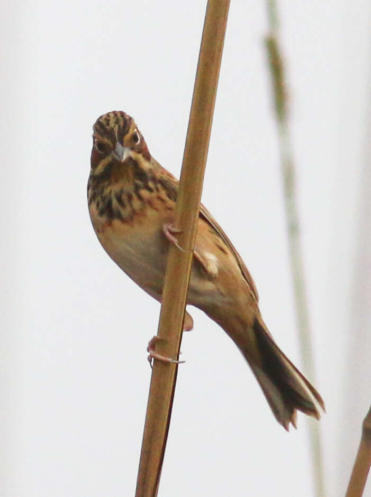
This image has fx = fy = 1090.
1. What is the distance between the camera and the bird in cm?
44
